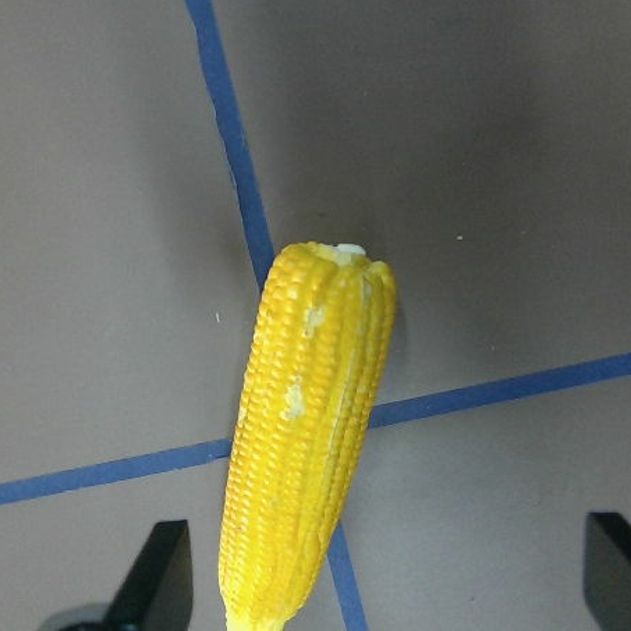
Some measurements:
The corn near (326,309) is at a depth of 226 millimeters.
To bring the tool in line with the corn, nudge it left.
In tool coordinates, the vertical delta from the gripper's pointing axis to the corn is 46 millimeters up.
